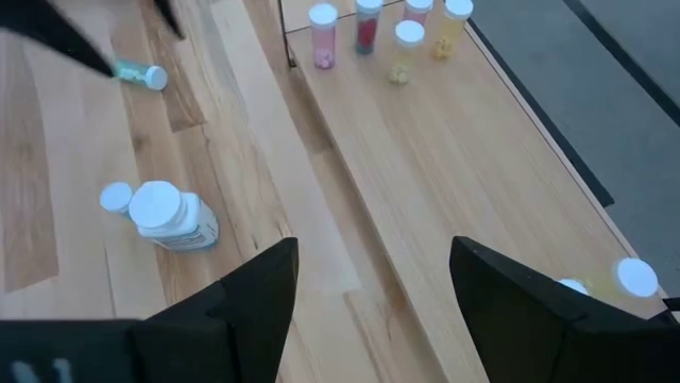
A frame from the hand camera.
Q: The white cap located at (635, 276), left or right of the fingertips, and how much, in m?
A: right: 0.189
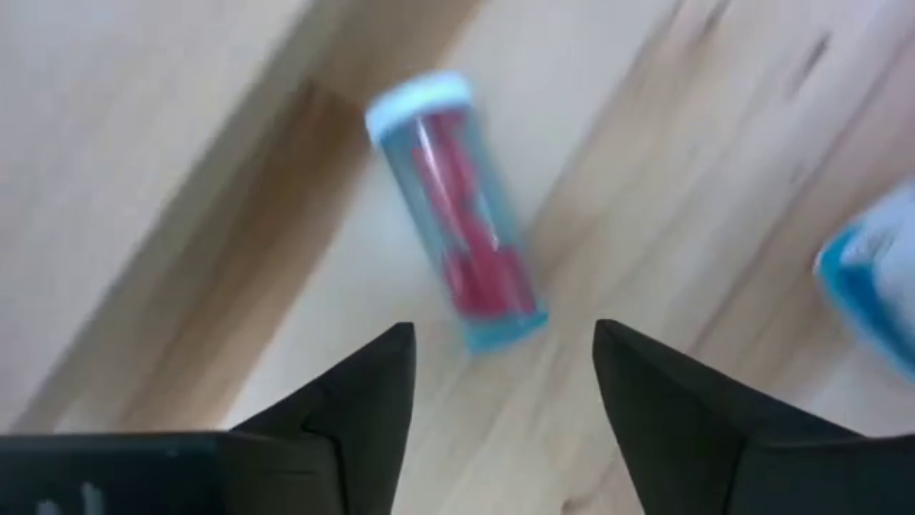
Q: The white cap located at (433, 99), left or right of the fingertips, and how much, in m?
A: left: 0.017
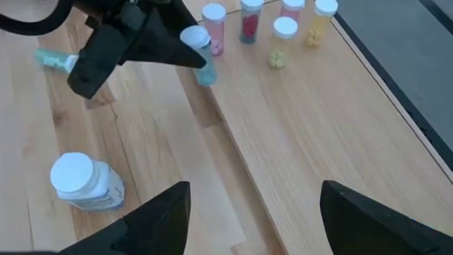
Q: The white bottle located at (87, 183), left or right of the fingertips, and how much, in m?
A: left: 0.143
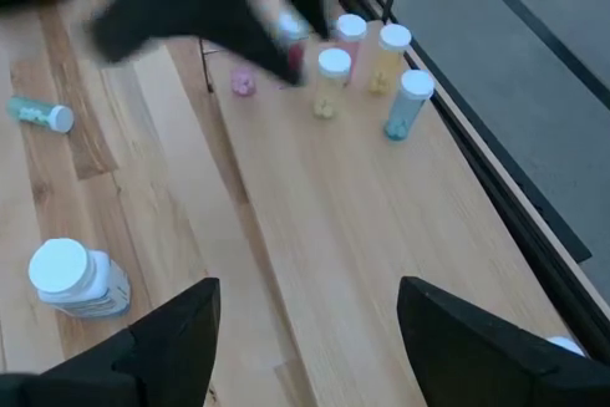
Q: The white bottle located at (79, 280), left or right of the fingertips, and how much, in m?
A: left: 0.143
